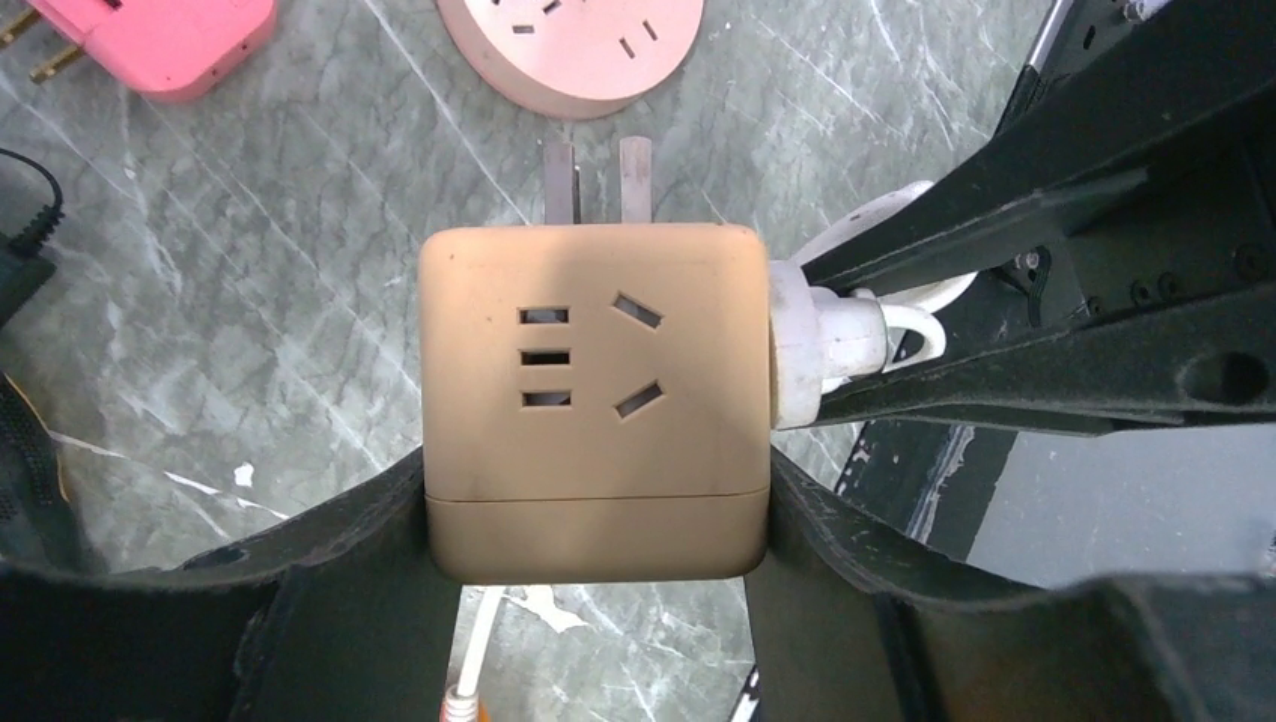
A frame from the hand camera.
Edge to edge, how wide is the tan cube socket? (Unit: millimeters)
54 mm
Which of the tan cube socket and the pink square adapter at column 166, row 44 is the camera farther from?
the pink square adapter
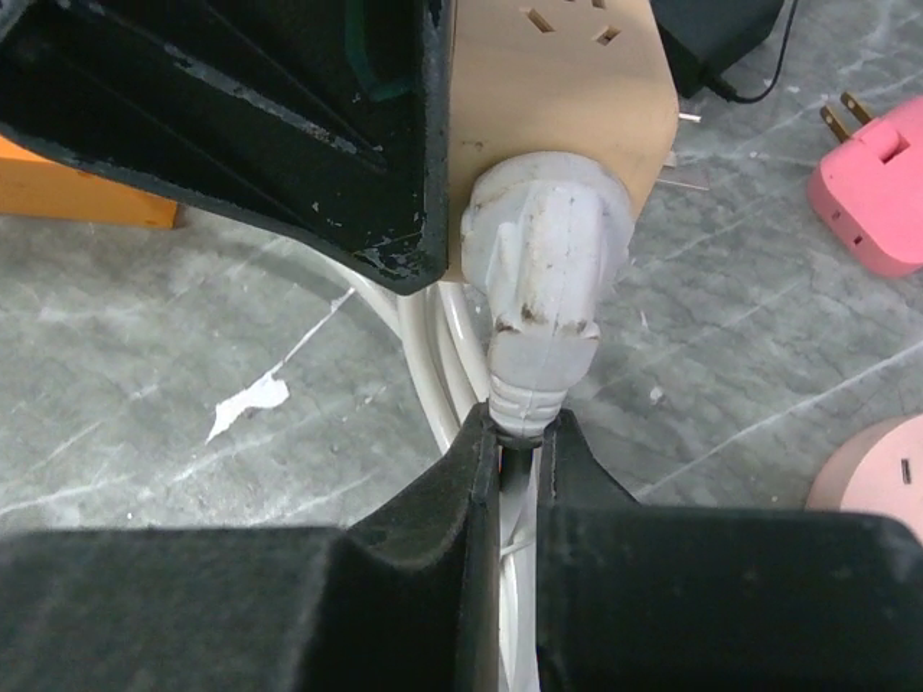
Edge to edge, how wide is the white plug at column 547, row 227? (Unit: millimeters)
26 mm
